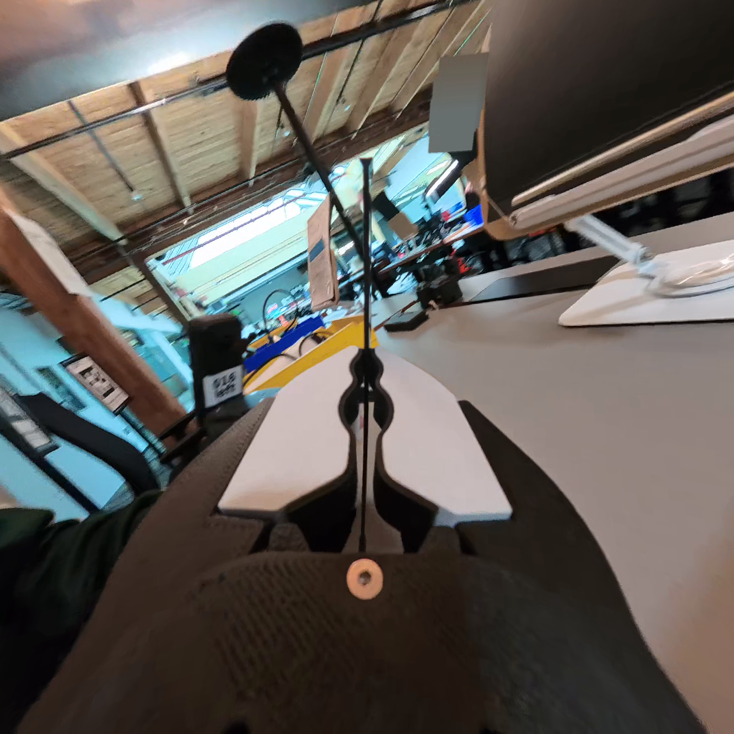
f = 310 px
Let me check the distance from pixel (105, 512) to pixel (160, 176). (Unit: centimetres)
579.3cm or so.

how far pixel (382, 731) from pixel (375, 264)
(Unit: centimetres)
476.2cm

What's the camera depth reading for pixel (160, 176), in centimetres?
That's 450.5cm.

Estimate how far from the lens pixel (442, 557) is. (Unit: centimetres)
It's about 5.4cm away.

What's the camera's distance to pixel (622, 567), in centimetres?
About 14.9cm from the camera.

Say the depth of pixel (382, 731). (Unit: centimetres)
The depth is 3.7cm.

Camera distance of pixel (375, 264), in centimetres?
Roughly 453.6cm.

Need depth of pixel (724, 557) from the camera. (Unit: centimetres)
It's 13.4cm away.

